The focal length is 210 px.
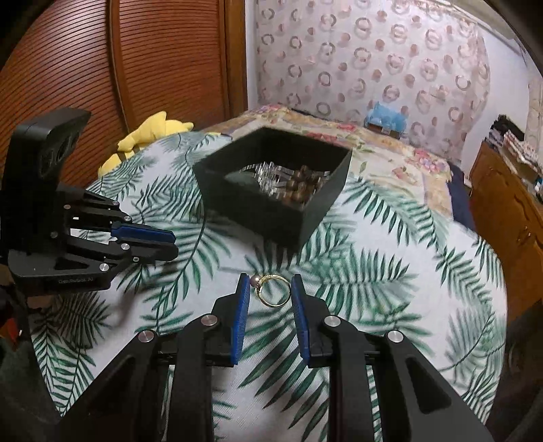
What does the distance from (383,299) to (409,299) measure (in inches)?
1.11

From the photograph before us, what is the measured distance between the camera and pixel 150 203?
9.81 inches

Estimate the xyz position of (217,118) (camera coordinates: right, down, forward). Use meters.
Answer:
(-0.345, -0.721, 1.202)

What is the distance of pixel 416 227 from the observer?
0.208 metres

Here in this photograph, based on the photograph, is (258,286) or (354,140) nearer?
(258,286)

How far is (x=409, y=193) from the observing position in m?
0.718

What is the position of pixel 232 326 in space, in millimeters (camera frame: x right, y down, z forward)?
(-15, 40, 78)

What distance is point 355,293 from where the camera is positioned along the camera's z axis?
161 millimetres

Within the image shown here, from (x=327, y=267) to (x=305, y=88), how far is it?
211.4 centimetres

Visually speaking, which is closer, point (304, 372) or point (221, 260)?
point (304, 372)

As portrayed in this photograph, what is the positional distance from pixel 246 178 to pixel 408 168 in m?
0.992

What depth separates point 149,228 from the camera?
0.162 meters

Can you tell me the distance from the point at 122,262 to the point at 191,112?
3.863 ft

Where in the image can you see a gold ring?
(274,290)

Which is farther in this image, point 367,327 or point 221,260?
point 221,260

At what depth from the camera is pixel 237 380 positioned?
11.8 centimetres

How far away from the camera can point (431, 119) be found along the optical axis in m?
1.236

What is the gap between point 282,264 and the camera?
18.4cm
